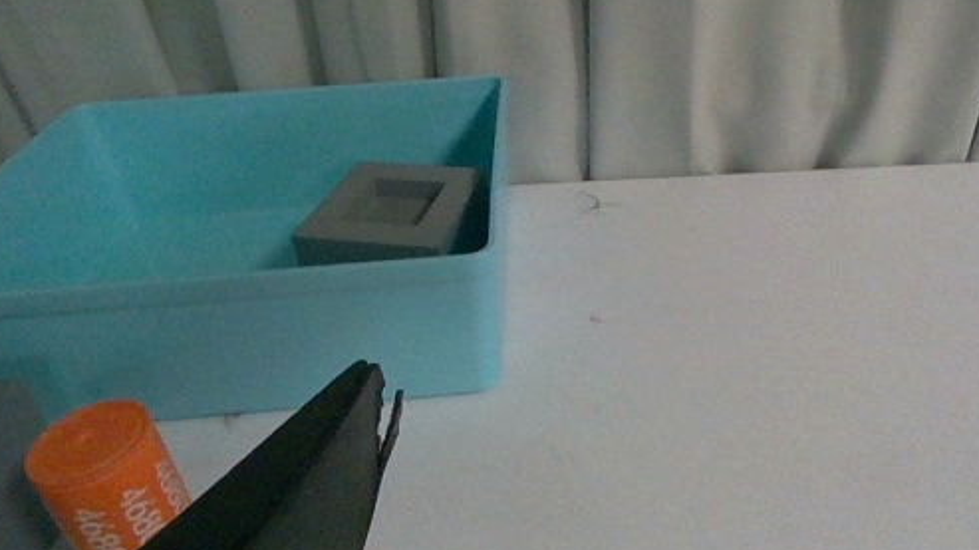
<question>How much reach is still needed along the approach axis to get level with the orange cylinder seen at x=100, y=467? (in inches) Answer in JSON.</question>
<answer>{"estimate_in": 5.5}</answer>
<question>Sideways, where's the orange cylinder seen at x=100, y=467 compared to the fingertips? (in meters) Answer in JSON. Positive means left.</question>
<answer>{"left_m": 0.211}</answer>
